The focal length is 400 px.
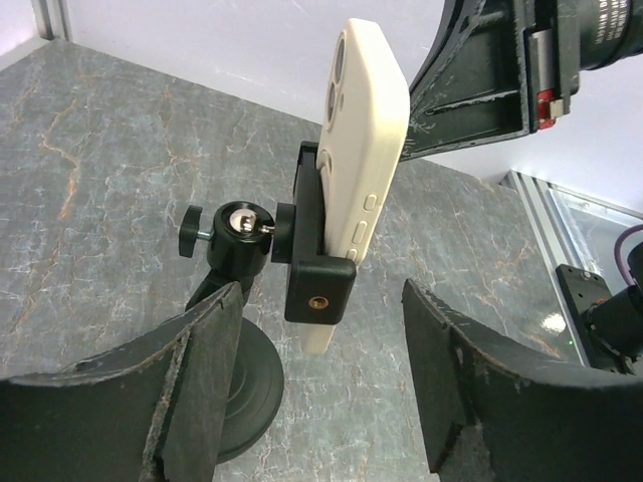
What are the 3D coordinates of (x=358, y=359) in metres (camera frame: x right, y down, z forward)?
(0.027, 0.103, 0.344)

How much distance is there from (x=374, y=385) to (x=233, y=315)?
232 millimetres

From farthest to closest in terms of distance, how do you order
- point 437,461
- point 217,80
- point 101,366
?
point 217,80 > point 437,461 > point 101,366

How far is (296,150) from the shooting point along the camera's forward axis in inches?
20.49

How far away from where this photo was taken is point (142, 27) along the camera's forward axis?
54.4 cm

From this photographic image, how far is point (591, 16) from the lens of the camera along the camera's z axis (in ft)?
0.632

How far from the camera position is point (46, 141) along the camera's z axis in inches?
15.72

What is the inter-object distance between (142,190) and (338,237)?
323 mm

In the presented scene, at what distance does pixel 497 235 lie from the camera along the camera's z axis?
0.528 metres

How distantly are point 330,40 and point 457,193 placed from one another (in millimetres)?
277

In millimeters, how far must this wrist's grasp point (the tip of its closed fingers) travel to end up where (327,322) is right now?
17

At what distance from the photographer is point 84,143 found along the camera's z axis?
41.4cm

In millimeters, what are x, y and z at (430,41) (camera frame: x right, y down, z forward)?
(139, -270, 526)

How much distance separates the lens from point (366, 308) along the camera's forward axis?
0.382 meters

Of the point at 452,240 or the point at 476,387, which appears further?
the point at 452,240

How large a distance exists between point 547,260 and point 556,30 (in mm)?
409

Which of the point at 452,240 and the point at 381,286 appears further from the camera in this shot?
the point at 452,240

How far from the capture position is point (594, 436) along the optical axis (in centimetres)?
4.7

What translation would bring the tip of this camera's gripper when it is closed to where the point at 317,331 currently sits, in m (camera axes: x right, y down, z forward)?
(-0.003, 0.021, 0.025)

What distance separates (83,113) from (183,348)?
0.463 metres

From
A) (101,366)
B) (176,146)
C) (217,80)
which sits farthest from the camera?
(217,80)

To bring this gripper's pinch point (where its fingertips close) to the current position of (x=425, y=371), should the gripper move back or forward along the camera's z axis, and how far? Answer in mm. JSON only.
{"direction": "back", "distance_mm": 35}

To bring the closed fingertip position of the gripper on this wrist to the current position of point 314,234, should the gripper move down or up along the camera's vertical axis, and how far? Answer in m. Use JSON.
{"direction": "up", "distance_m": 0.022}

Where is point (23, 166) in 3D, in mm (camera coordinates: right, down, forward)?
(-289, -73, 371)

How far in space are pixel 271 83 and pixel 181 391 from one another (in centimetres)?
56.6

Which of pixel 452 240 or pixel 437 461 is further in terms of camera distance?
pixel 452 240

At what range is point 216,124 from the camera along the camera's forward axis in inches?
19.81
